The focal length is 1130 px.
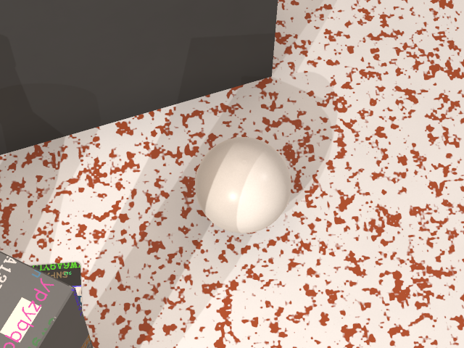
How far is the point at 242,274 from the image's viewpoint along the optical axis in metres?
0.668

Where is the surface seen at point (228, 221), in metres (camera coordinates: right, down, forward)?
(-0.002, 0.027, 0.646)

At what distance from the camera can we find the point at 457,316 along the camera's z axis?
25.87 inches

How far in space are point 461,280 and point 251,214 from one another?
0.134m

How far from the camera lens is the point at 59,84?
2.156 feet

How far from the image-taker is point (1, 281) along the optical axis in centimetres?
48.0

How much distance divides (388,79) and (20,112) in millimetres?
237

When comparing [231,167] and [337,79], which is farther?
[337,79]

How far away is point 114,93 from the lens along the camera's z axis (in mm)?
686

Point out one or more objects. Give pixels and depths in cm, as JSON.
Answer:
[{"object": "ball", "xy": [243, 185], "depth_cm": 63.5}]

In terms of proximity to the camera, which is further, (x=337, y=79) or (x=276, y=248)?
(x=337, y=79)

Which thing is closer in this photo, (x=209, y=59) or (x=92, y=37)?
(x=92, y=37)

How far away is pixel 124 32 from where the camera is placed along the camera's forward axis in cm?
63.5

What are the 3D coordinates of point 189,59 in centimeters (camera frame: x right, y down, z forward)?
(-2.6, -6.9, 68.1)

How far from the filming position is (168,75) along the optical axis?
68.8 cm

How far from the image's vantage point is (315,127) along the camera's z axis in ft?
2.344

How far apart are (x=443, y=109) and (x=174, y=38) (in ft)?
0.607

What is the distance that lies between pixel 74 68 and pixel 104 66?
0.062 feet
